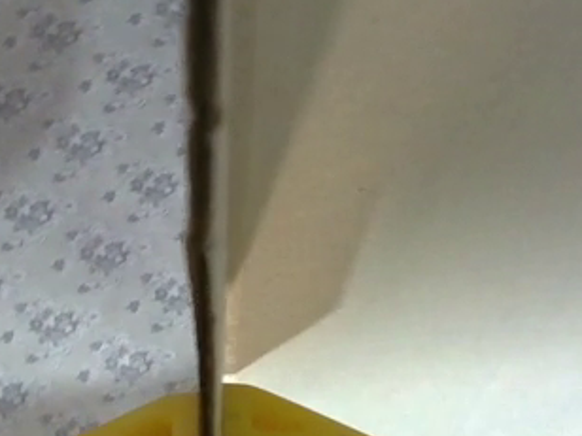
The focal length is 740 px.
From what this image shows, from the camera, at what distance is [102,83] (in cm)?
73.8

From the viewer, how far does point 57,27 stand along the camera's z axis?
72.0 cm

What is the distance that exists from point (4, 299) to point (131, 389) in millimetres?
160

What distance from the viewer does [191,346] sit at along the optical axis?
0.78 m

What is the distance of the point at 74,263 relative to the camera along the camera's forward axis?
29.22 inches

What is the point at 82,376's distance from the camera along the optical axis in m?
0.75

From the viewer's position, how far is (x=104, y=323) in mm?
755

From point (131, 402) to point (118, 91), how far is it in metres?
0.32

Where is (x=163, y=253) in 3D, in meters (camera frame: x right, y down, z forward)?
(-0.134, 0.037, 0.768)

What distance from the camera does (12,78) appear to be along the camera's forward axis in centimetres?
71.1

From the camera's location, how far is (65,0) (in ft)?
2.36

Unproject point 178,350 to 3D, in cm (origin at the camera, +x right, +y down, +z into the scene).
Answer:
(-11.9, 13.8, 77.9)

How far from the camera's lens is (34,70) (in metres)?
0.72

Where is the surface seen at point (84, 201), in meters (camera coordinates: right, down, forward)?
(-0.212, -0.017, 0.741)
